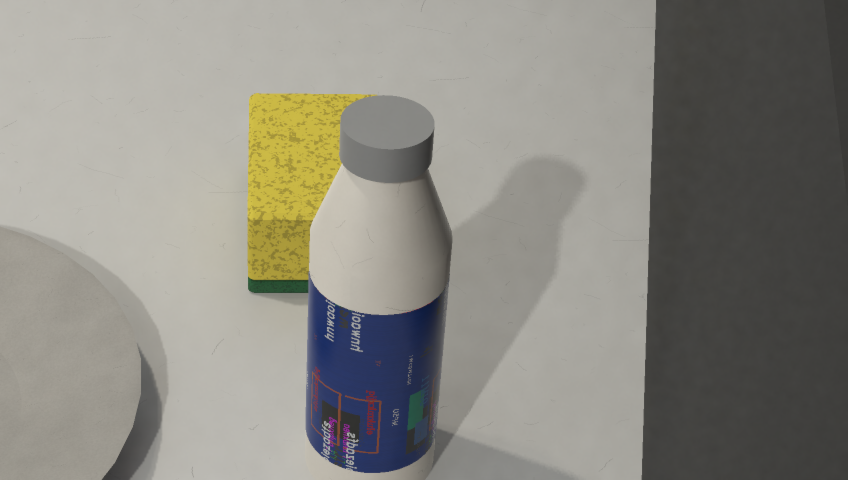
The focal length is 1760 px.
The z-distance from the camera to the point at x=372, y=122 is 55.6 centimetres.
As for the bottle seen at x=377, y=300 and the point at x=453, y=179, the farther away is the point at x=453, y=179.
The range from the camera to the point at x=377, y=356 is 58.7 centimetres.
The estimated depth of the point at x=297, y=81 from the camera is 84.1 centimetres.
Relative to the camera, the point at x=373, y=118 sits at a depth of 55.8 centimetres.
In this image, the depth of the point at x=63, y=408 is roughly 64.5 centimetres.
